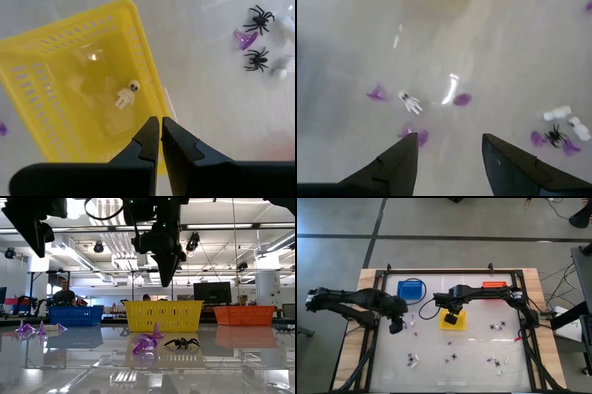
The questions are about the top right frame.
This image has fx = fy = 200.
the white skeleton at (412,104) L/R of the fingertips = left
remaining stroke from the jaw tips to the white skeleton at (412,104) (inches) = 6.0
